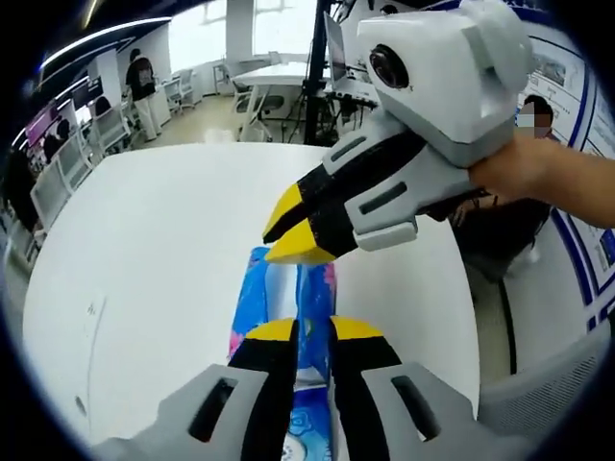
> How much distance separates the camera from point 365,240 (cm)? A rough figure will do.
10 cm.
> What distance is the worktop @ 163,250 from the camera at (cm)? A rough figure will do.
25 cm.
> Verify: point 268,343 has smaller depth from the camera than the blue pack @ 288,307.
Yes.
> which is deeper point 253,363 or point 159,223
Point 159,223.
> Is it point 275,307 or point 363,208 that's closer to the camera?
Point 363,208.
